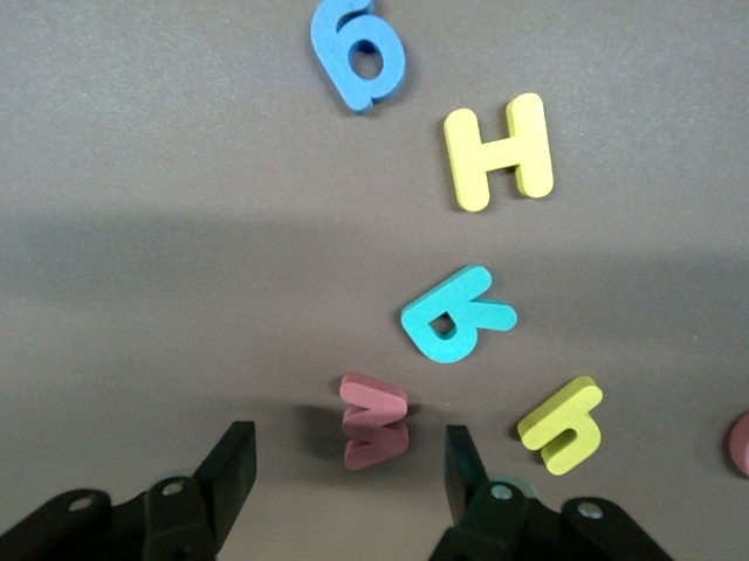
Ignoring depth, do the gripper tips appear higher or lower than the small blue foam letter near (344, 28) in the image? lower
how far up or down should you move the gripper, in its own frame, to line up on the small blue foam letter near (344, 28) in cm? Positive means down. -14.1
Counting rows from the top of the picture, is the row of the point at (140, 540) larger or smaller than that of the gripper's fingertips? larger
